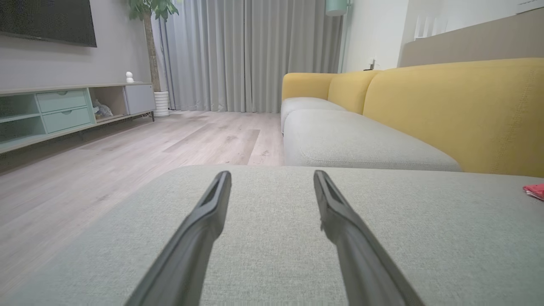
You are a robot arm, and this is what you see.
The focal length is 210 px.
Q1. Kindly provide the distance between the spot at pixel (371,287) and the low TV cabinet at (63,110). (Unit: feet)
A1. Close to 7.4ft.

Q2. Kindly provide the distance between the spot at pixel (57,26) and the spot at pixel (111,169). (Unit: feet)
A2. Close to 4.7ft.

Q3. Kindly provide the distance between the spot at pixel (195,95) and the spot at pixel (185,119). (Unit: feet)
A3. Close to 3.0ft.

Q4. Kindly provide the distance between the spot at pixel (443,62) and the spot at pixel (93,67). (Unit: feet)
A4. Close to 10.1ft.

